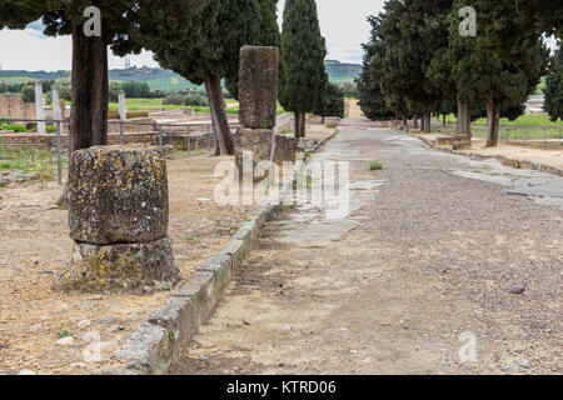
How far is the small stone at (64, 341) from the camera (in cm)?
359.8
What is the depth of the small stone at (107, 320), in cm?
402.5
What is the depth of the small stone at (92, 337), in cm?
371.1
